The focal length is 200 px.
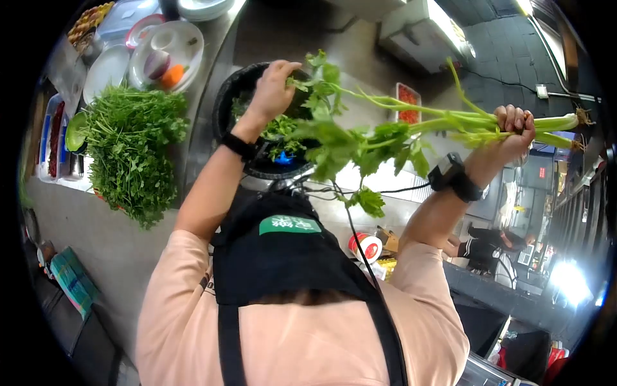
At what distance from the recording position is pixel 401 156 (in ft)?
0.852

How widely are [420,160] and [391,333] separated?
22.4 centimetres

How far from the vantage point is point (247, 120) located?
0.295 metres

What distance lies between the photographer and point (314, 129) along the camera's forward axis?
21.2 centimetres

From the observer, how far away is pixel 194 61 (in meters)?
0.427

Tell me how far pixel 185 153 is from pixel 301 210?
382 mm

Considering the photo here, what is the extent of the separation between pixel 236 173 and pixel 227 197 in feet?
0.141

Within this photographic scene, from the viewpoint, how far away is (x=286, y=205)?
0.498m

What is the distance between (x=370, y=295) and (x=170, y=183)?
0.505 m

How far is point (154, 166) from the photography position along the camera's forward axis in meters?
0.327

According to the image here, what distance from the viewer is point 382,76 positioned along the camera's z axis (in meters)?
1.849

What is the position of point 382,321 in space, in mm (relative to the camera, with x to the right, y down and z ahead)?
(73, 152, 189)

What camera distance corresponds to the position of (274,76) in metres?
0.300

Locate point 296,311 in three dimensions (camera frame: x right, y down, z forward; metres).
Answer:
(-0.026, 0.131, 0.190)

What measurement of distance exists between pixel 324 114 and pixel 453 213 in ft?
0.902

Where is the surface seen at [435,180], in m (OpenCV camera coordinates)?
(0.191, -0.020, 0.286)

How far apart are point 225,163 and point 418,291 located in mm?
350

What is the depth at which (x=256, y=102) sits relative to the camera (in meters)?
0.302
